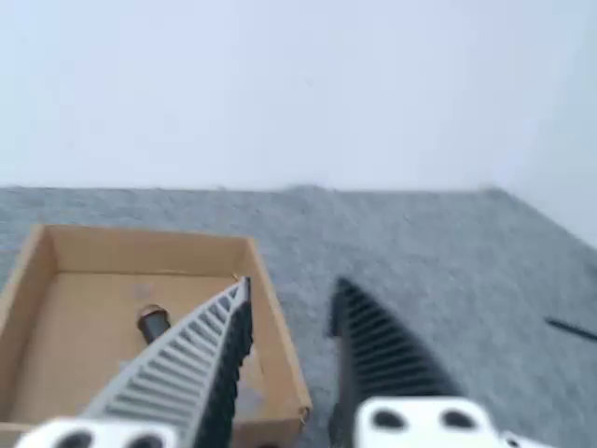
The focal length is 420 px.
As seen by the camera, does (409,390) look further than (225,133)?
No

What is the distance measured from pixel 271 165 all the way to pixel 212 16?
0.172 meters

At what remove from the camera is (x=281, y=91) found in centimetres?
45.7

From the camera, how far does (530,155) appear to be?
689 mm

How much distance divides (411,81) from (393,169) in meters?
0.122

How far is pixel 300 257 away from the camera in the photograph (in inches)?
15.77

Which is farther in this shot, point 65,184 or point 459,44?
point 459,44

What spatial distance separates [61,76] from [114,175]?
104mm

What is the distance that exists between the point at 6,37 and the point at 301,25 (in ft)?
0.855

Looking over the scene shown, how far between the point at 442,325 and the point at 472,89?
363mm

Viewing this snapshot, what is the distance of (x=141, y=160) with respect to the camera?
1.420ft

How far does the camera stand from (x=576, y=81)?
615mm

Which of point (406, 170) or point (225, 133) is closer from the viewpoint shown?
point (225, 133)

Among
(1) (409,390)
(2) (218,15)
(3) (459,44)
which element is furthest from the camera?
(3) (459,44)

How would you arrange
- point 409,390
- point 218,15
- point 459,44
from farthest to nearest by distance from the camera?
point 459,44 → point 218,15 → point 409,390

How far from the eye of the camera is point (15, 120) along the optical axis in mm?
368

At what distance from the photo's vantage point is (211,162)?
467 mm

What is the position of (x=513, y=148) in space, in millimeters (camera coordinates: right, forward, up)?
(349, 688, 128)

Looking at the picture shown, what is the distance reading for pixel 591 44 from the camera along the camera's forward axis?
23.23 inches

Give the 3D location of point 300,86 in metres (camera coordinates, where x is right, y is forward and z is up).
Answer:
(0.002, 0.463, 0.155)

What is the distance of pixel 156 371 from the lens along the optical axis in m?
0.079

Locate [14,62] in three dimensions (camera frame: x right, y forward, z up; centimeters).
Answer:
(-23.4, 34.6, 13.6)

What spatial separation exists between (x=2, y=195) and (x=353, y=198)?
358mm
